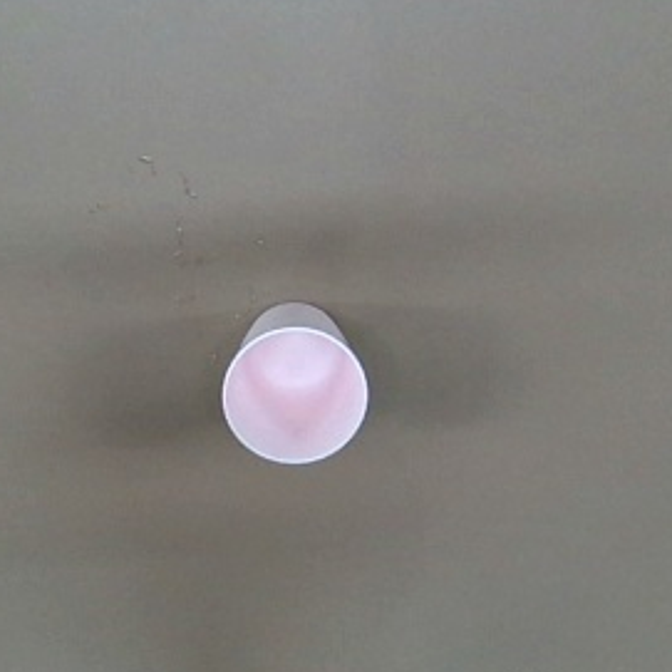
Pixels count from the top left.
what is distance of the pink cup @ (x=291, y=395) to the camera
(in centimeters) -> 55.0
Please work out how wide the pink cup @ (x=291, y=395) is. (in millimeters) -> 78
